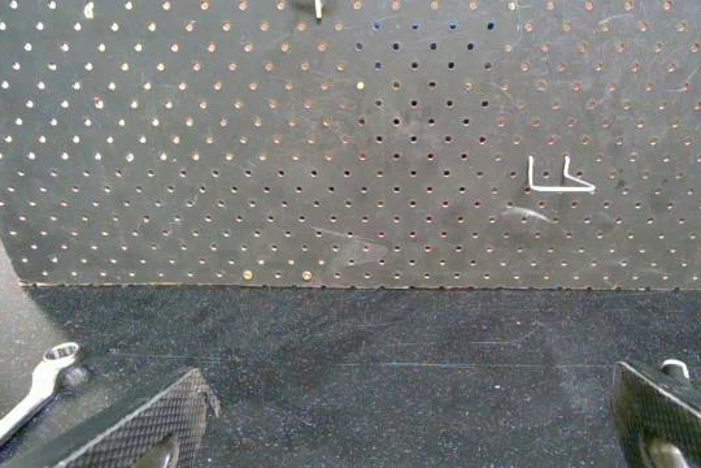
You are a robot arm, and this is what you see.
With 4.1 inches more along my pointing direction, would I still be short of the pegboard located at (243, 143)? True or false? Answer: true
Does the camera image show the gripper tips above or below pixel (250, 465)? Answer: above
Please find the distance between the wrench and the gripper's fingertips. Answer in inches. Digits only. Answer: 12.4
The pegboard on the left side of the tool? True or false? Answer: true
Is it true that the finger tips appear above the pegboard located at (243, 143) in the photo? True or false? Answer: false
